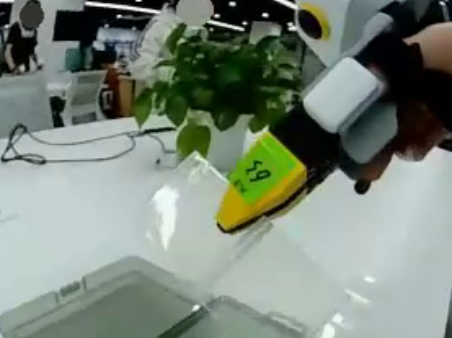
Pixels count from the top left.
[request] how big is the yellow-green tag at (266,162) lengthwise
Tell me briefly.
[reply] Around 28 mm long.
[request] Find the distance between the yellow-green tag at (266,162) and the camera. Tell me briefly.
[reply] It's 151 mm away.
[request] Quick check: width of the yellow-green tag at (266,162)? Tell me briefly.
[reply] About 19 mm, judging by the image.
